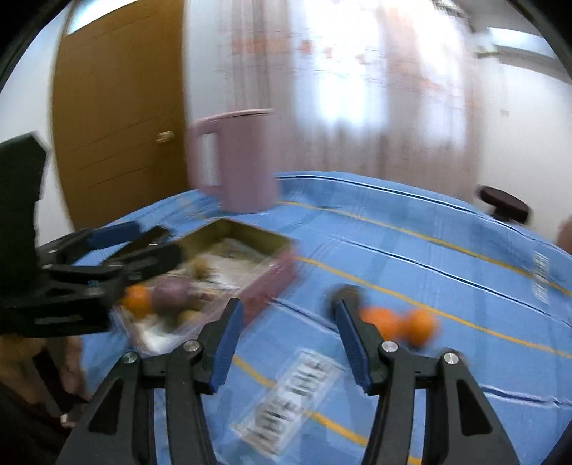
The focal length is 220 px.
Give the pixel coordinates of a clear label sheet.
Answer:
(290,397)

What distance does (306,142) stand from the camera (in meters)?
1.03

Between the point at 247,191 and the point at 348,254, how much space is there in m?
0.24

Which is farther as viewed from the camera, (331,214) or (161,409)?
(331,214)

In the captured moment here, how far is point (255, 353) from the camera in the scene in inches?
6.92

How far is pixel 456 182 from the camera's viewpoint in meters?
1.54

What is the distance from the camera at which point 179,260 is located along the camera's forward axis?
0.13 m

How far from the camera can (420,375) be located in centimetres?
6.0

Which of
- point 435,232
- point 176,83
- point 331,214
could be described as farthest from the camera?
point 176,83

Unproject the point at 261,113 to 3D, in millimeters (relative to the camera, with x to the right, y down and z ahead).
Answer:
(-52, -256, 368)

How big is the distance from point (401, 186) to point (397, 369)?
1.324ft

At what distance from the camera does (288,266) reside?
0.24m

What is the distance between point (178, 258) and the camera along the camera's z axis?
128mm

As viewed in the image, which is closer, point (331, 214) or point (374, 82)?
point (331, 214)

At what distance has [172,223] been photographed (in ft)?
1.37

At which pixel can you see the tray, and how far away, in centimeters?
[275,275], 22.5 centimeters

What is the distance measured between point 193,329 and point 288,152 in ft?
3.35

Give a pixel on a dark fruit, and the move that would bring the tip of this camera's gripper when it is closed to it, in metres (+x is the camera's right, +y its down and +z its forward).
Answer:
(349, 292), offset (0.058, 0.008, 0.076)

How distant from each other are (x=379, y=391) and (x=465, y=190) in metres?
2.43

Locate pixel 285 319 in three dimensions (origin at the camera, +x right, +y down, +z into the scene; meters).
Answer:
(-0.003, 0.073, 0.210)
